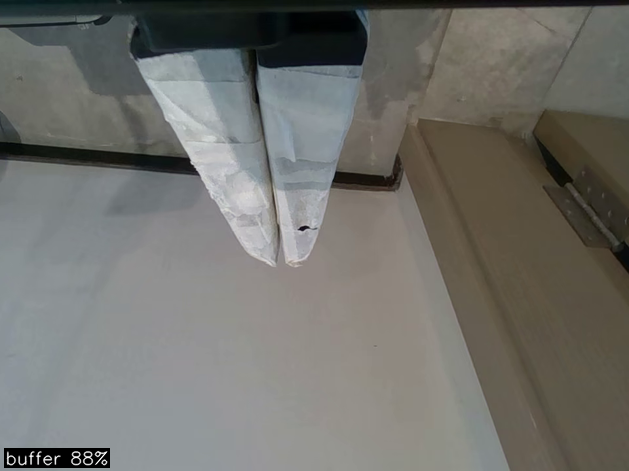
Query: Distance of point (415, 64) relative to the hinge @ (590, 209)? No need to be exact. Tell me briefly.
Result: 408 mm or so.
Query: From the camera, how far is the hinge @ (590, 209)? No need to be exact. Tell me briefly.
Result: Approximately 730 mm.
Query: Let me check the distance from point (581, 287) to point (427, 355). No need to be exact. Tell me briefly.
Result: About 233 mm.
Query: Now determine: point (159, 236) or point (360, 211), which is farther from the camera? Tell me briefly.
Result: Point (360, 211) lies farther out.
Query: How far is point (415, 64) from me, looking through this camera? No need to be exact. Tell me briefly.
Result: 805 mm or so.
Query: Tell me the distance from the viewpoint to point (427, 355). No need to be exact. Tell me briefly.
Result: Roughly 654 mm from the viewpoint.
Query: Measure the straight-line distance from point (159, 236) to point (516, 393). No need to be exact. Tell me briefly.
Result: Just about 598 mm.
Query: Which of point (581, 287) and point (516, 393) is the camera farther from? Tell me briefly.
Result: Point (581, 287) is farther.
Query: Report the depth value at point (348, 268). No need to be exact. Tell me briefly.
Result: Around 764 mm.
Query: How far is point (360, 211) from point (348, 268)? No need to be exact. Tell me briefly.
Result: Straight line: 172 mm.
